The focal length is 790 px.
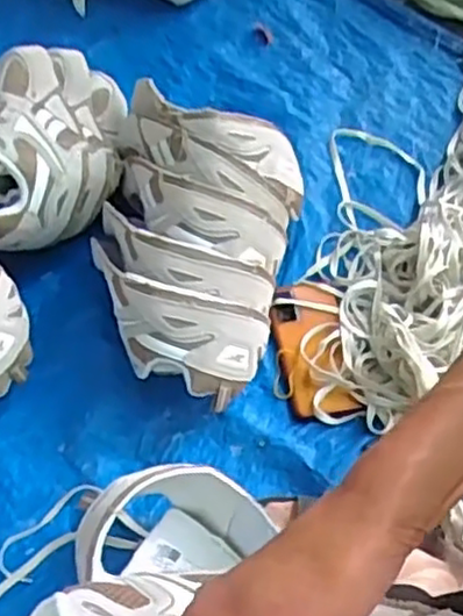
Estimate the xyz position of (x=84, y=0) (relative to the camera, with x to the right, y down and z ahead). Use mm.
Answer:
(-199, -415, 1129)

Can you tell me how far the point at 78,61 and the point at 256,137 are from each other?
0.269 meters

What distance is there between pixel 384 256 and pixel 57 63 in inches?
16.82

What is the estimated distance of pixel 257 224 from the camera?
0.765 meters

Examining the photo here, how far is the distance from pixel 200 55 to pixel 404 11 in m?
0.287

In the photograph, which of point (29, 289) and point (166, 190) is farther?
point (29, 289)

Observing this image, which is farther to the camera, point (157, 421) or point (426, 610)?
point (157, 421)

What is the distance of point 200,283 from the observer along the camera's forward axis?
0.726 meters

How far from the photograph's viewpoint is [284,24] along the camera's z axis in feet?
3.682

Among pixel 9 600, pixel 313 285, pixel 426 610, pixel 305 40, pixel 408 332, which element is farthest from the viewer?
pixel 305 40

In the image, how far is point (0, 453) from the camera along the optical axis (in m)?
0.772

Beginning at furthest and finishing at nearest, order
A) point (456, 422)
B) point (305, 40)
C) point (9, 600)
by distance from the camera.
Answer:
point (305, 40), point (9, 600), point (456, 422)

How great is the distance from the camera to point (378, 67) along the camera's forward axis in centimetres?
106.8

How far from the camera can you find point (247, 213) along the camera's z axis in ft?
2.490

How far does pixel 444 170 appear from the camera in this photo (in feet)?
3.141

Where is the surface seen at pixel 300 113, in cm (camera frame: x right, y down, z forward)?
(8.8, -24.2, 102.1)

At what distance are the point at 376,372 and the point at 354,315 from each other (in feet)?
0.260

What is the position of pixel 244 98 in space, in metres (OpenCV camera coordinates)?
(0.018, -0.269, 1.054)

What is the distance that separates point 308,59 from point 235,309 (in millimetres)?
502

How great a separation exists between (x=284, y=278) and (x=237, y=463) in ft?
0.747

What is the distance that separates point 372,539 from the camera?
0.861ft

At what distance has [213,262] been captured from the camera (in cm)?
72.3

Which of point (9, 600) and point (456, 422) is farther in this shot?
point (9, 600)
